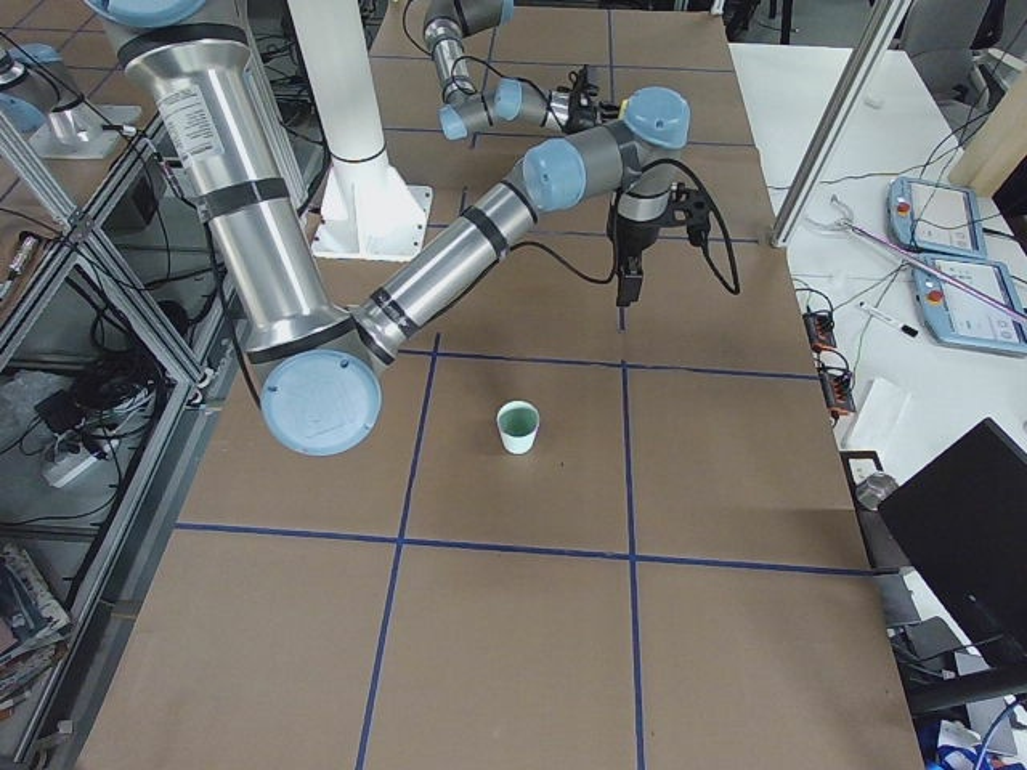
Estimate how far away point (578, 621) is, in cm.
94.8
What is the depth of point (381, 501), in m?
1.066
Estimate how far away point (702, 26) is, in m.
2.087
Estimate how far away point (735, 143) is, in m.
1.695
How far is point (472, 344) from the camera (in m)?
1.268
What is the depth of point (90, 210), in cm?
158.5
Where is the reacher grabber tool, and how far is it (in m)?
(920, 262), 1.522 m
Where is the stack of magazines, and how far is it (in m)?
(32, 623), 1.519 m
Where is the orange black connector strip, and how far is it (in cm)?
(836, 385), 128.7 cm
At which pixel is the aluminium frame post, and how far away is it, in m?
(868, 58), 1.053 m
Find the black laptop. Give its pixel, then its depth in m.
(960, 522), 0.827 m
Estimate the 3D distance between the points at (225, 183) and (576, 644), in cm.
80.0
